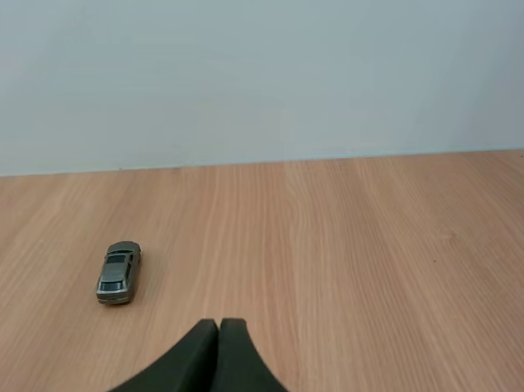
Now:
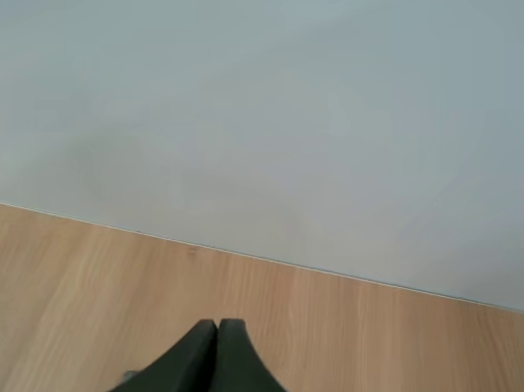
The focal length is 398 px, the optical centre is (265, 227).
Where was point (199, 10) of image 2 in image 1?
out of view
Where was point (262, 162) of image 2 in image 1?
[213, 6]
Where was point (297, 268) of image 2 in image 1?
[286, 163]
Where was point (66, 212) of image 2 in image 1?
[42, 167]
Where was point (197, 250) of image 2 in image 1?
[180, 171]
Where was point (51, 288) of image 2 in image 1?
[27, 219]
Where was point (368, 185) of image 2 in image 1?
[317, 0]
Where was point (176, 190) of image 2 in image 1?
[143, 82]
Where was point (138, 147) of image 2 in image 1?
[97, 29]
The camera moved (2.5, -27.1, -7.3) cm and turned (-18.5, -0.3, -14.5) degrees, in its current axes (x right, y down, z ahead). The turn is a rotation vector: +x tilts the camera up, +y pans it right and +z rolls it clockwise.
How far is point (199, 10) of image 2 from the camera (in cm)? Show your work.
In image 1: out of view, so can't triangulate
Depth ≈ 26.0 cm
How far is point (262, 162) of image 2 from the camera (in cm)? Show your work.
In image 1: (213, 6)
Lens distortion: small
With the camera's turn undone = (213, 6) rotated by (18.5, 0.3, 14.5) degrees = (293, -215)
Parallax in y = -215 − 162 = -377 px
Pixels from centre = -215 − 227 = -442 px
Depth = (focal length × move down − pixels from centre × move ahead) / parallax = (398 × (-27.1) − (-442) × (-7.3)) / (-377) = (-10785.8 − 3226.6) / (-377) = -14012.4 / (-377) = 37.2 cm
